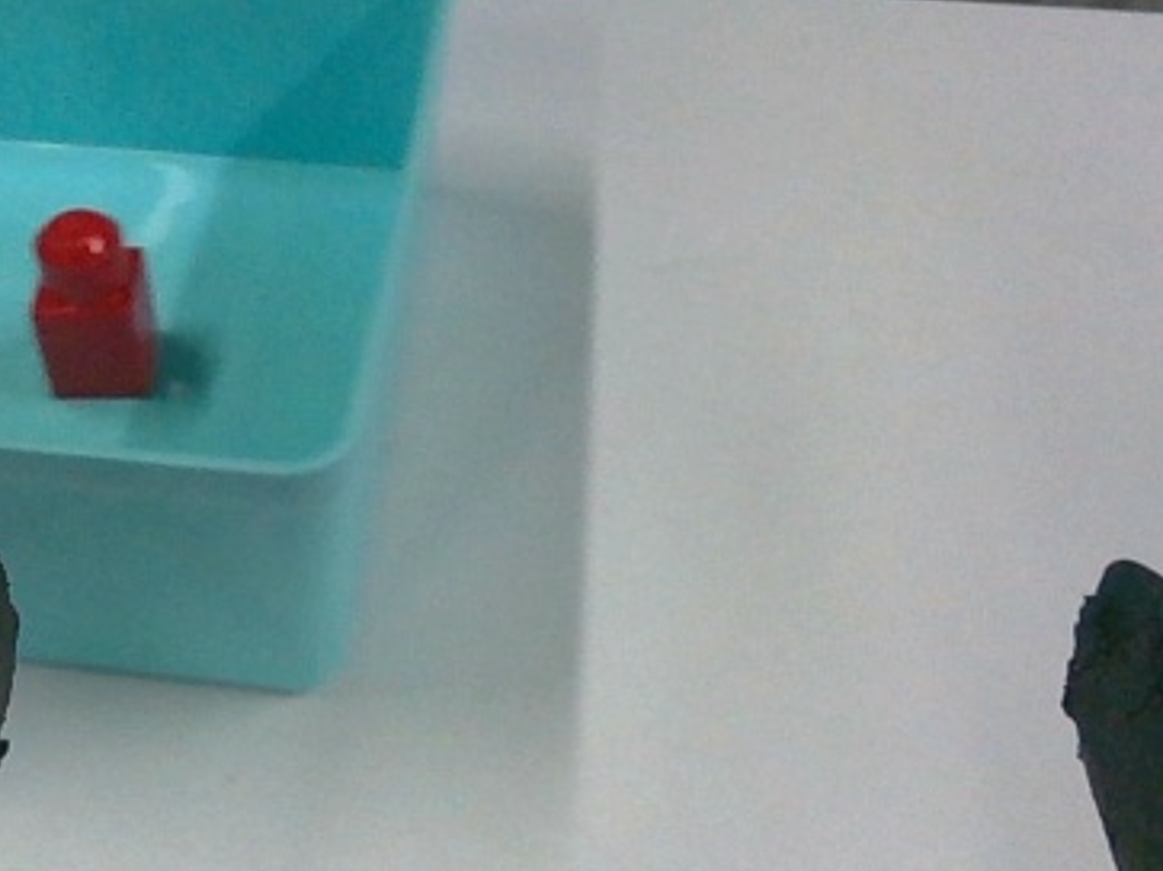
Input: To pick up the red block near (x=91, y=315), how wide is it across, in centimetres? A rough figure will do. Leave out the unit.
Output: 3
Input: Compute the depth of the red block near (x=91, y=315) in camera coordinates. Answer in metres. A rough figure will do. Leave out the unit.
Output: 0.37
